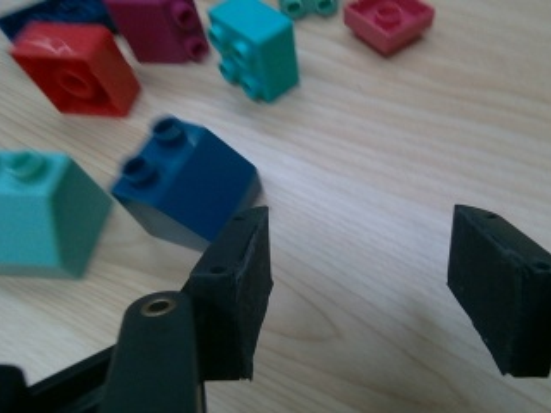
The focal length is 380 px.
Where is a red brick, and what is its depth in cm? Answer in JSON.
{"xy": [76, 67], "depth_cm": 13.3}
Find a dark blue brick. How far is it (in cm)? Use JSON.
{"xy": [190, 181], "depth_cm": 11.3}
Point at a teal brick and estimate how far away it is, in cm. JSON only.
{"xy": [28, 212], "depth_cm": 10.8}
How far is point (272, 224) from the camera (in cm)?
12.9
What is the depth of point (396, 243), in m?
0.125
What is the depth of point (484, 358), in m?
0.106
